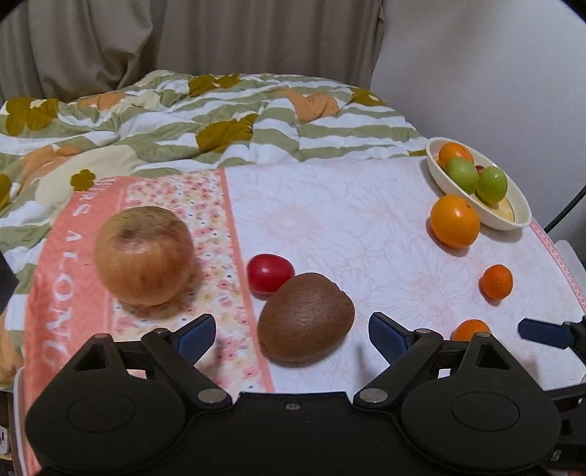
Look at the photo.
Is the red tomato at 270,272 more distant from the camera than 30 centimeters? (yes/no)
no
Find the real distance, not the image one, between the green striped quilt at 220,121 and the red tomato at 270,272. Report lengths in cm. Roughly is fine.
68
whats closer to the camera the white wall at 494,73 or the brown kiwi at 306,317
brown kiwi
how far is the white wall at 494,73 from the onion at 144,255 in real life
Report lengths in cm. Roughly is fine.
109
